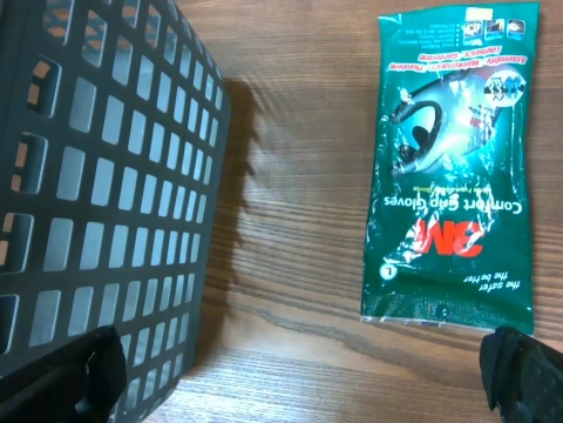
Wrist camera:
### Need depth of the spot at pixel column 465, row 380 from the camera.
Somewhere near 318 mm.

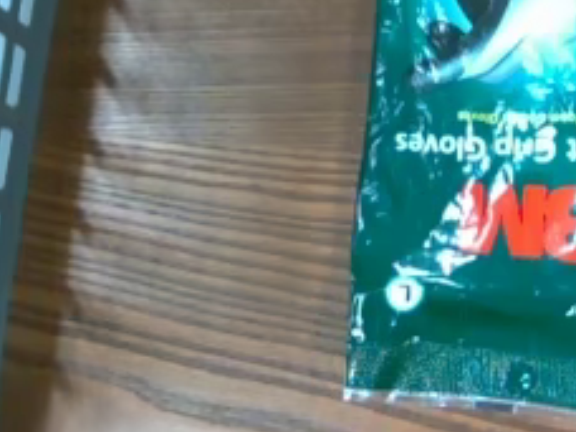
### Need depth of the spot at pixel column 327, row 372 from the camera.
Somewhere near 367 mm.

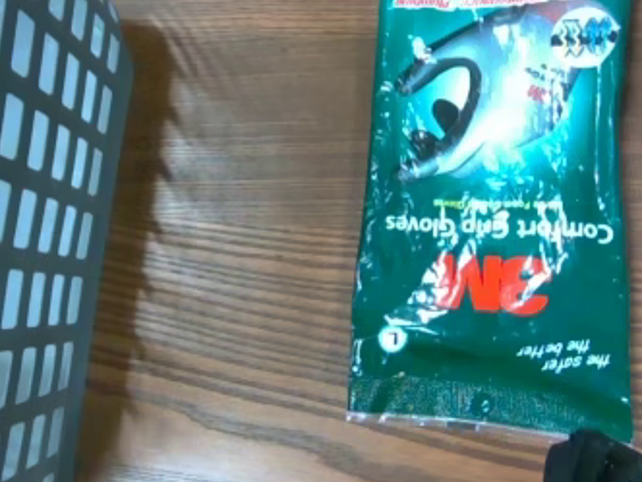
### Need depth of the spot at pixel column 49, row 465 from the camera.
Somewhere near 334 mm.

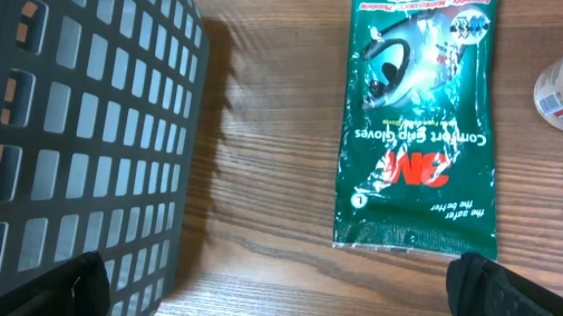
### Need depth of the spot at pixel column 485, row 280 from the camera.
Somewhere near 83 mm.

